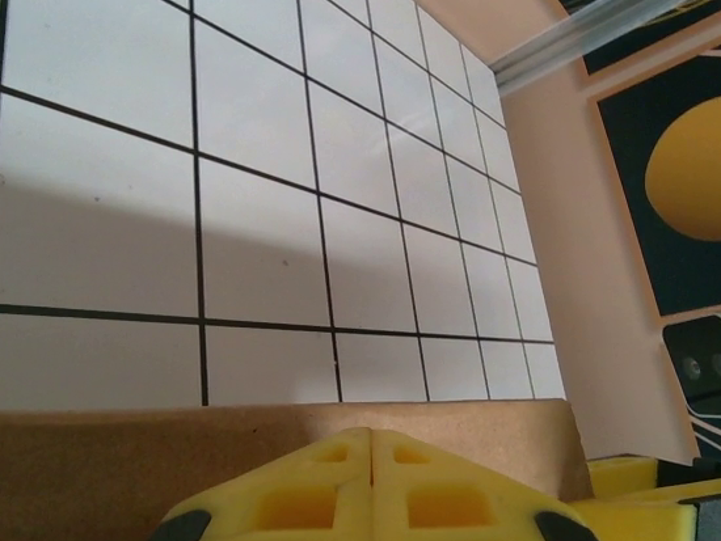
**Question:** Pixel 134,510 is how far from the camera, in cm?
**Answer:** 8 centimeters.

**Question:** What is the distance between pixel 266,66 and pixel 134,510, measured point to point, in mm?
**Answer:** 344 millimeters.

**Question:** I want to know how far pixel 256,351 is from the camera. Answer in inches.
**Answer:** 12 inches.

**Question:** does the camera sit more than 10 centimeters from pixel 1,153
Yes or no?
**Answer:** Yes.

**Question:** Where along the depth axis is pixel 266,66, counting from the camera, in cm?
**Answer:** 37 centimeters.

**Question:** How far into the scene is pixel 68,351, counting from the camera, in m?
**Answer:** 0.22 meters.

